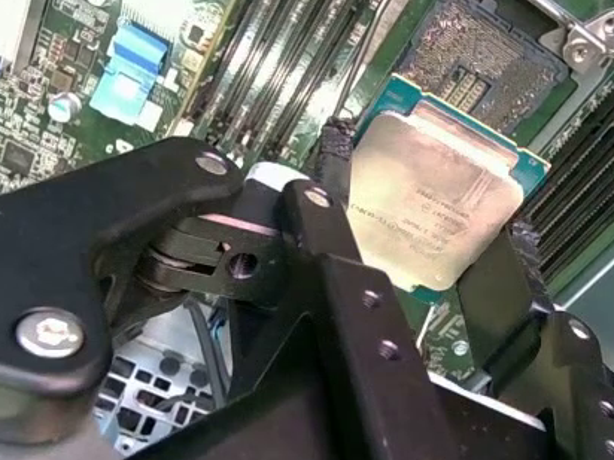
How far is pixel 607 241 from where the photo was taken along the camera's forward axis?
9.04 inches

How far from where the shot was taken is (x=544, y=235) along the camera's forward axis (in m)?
0.231

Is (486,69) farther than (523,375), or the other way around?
(486,69)

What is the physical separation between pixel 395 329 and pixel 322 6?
0.470ft

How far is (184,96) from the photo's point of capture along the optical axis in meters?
0.221

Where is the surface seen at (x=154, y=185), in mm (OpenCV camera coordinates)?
(-23, -7, 95)

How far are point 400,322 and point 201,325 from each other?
181mm

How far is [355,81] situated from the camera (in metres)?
0.208

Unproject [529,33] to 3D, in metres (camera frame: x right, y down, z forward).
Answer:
(0.074, -0.065, 0.190)

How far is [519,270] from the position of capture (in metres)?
0.132

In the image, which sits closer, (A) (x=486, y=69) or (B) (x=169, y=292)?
(B) (x=169, y=292)

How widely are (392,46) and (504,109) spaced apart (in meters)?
0.045

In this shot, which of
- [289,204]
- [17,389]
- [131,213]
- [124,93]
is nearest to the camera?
[17,389]

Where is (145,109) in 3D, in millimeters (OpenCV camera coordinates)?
(-59, -44, 227)

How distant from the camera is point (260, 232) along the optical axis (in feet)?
0.341

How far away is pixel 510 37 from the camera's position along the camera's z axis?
7.52 inches

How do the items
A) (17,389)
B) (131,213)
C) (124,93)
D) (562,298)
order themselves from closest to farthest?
(17,389)
(131,213)
(124,93)
(562,298)

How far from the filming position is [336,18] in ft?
0.646

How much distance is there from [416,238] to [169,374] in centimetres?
20.4

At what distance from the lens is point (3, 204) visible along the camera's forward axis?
0.258 ft

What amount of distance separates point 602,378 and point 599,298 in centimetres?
14.2

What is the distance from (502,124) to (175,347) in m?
0.202

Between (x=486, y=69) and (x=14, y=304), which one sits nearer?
(x=14, y=304)
